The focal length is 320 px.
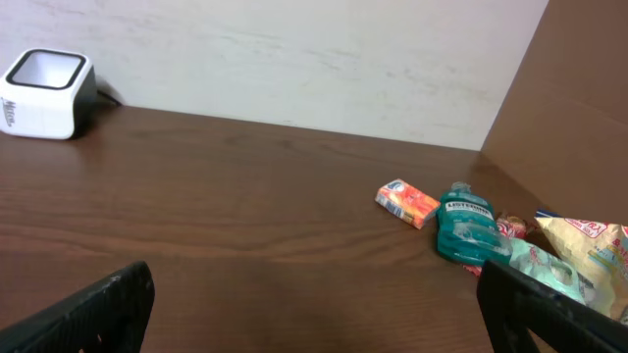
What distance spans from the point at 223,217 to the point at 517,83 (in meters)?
0.62

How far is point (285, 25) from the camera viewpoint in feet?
1.72

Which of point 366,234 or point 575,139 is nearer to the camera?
point 366,234

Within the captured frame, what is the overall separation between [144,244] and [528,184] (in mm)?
632

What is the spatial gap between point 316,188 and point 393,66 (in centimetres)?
29.9

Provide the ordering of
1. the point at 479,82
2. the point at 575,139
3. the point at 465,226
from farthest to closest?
the point at 479,82
the point at 575,139
the point at 465,226

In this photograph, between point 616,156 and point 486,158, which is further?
point 486,158

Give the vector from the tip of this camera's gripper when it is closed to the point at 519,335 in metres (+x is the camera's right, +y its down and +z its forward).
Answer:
(0.055, 0.007, -0.012)

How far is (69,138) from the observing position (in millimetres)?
422

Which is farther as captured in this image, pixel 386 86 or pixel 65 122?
pixel 386 86

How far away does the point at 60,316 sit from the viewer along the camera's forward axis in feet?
0.20

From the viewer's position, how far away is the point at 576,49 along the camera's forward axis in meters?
0.52

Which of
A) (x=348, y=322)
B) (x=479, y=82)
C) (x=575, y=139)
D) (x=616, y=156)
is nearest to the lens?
(x=348, y=322)

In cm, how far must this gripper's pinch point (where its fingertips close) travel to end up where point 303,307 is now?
20.4

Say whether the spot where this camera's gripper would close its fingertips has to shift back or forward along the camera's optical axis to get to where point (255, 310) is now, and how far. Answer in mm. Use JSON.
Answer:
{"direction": "forward", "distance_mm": 174}

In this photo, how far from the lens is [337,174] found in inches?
19.28

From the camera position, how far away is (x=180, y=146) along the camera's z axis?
46.4 centimetres

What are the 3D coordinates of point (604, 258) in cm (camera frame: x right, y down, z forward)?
(30.4, 8.6, 32.7)

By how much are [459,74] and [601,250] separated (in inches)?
15.56

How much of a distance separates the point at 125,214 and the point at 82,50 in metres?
0.33

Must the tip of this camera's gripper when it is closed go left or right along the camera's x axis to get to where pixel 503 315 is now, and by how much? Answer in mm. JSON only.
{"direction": "right", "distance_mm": 52}

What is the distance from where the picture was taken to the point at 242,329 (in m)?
0.25

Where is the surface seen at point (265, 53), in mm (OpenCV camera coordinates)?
(-78, -208, 541)

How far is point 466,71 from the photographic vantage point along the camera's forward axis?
0.61 metres

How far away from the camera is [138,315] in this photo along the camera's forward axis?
0.279 ft

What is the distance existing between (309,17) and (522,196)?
48.3 cm

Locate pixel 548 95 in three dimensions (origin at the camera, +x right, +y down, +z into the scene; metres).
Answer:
(0.421, -0.142, 0.561)
